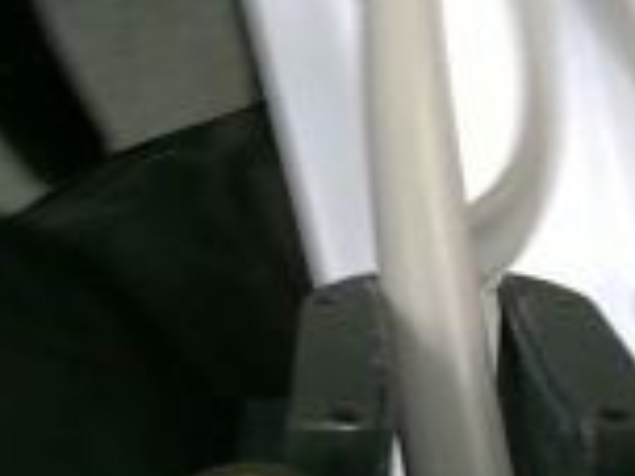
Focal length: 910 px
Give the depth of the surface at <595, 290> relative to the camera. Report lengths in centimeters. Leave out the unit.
24.5
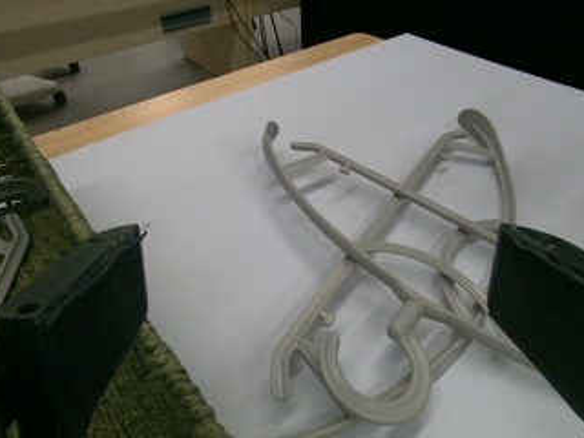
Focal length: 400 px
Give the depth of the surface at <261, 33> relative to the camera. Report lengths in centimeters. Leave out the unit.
192.2
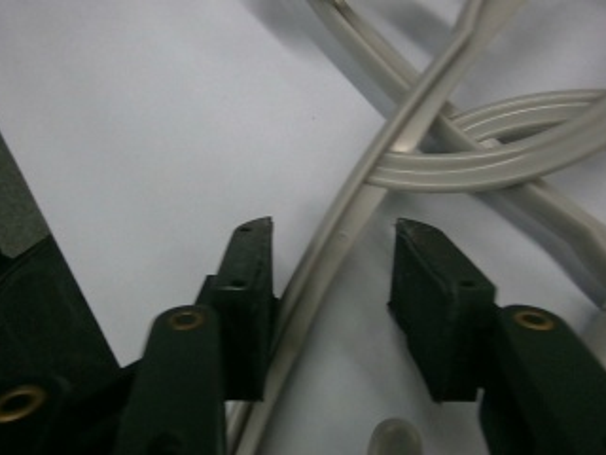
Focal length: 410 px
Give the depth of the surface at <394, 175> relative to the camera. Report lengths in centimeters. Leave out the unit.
9.0
